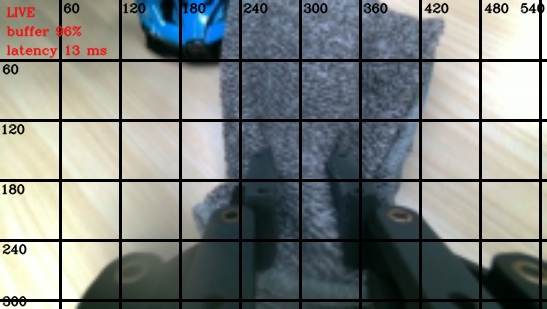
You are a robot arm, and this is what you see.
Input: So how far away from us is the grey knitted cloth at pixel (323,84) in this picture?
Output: 0.087 m
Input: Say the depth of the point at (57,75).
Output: 0.161 m
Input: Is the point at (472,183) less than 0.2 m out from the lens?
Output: yes
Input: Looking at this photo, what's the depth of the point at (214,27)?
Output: 0.148 m
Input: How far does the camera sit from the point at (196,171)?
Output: 0.133 m
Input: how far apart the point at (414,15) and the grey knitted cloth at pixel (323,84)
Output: 0.123 m
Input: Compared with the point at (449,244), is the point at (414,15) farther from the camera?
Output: yes
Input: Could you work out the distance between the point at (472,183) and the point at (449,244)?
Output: 0.031 m
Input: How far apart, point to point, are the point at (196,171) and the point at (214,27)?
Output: 0.077 m
